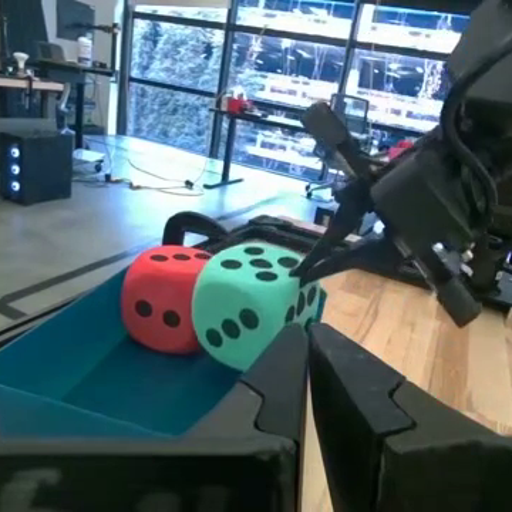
Q1. If the gripper needs to reach the red die near (162, 272), does it go right or left from the camera's viewpoint?
A1. Left

Q2. Seen from the reverse side of a transparent slide of this photo, which side of the red die near (162, 272) is the turquoise die near (252, 299) on: right or left?
A2. Left

